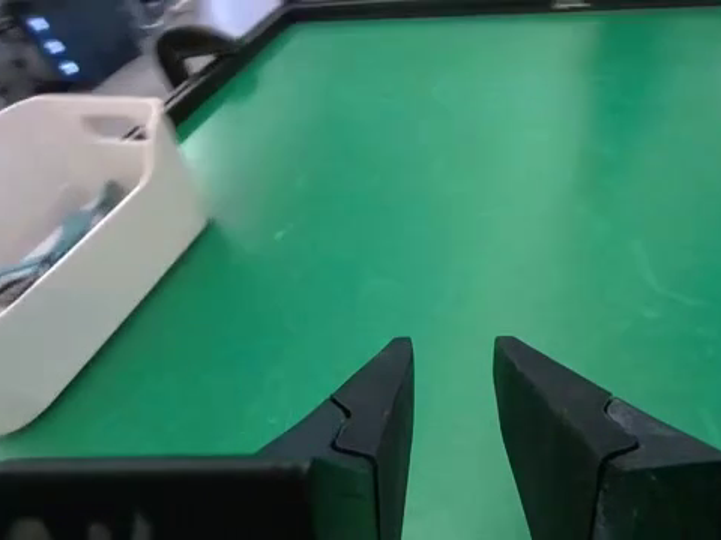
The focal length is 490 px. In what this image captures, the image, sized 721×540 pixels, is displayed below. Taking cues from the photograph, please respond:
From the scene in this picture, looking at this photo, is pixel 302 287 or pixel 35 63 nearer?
pixel 302 287

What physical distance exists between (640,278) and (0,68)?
3837 mm

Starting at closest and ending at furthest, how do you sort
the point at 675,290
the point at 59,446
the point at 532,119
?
1. the point at 675,290
2. the point at 59,446
3. the point at 532,119

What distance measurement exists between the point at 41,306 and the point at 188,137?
23.5 centimetres

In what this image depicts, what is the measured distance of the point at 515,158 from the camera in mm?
309

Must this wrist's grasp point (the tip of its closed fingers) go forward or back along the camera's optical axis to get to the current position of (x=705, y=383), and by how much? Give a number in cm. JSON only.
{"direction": "forward", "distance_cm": 7.5}

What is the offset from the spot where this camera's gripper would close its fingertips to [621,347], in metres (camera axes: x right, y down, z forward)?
(0.094, 0.014, 0.096)

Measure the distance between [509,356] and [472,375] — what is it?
0.13 meters

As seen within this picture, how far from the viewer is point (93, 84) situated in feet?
10.17

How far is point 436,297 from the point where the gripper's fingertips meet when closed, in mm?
144

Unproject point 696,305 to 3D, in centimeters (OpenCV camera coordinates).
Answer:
(15.3, 1.6, 20.7)

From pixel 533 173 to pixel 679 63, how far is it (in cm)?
16.1

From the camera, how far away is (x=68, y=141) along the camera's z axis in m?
0.37

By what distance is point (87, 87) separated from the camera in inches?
121.90

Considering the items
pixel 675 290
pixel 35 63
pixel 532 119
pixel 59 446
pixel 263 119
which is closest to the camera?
pixel 675 290

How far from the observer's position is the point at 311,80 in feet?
1.51

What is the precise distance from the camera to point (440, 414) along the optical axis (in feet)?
0.68

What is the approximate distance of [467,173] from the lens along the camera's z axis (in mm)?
312

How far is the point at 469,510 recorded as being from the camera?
0.18 meters

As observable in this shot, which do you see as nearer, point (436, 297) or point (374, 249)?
point (436, 297)

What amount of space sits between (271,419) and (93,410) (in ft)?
0.33

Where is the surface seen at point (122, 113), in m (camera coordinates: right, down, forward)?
(-0.151, -0.100, 0.326)

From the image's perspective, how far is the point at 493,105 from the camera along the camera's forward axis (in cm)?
35.8

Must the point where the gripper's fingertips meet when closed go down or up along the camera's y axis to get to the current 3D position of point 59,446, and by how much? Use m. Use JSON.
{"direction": "down", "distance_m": 0.066}

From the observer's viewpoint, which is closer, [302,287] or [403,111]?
[302,287]

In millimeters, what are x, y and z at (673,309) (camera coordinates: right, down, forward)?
(143, 18, 208)

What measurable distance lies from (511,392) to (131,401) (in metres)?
0.23
